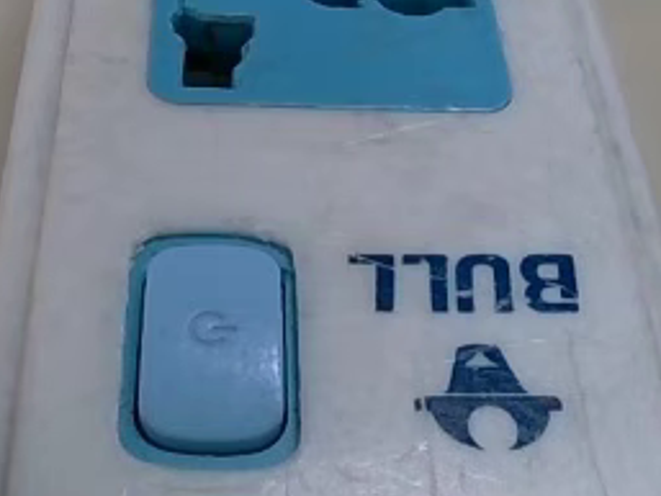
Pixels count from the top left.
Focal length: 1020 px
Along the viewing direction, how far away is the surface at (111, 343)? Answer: 74 mm
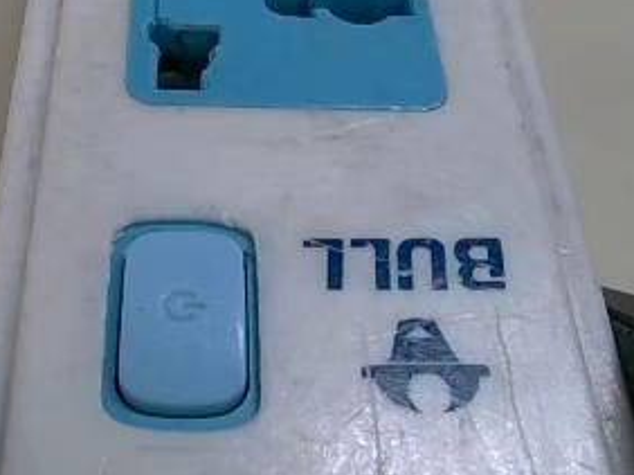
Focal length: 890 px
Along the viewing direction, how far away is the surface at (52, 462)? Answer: 66 mm
